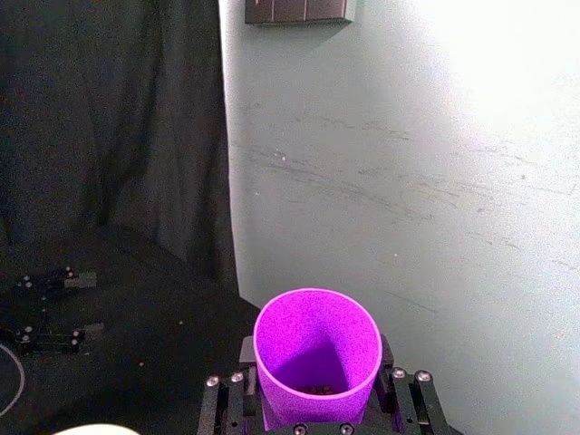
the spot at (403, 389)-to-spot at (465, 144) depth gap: 47.1cm.
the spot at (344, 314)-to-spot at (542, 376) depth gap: 46.0cm.
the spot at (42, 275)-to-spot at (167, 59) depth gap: 43.7cm.
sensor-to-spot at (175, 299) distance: 60.5cm.
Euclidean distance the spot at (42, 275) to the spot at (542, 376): 77.9cm.
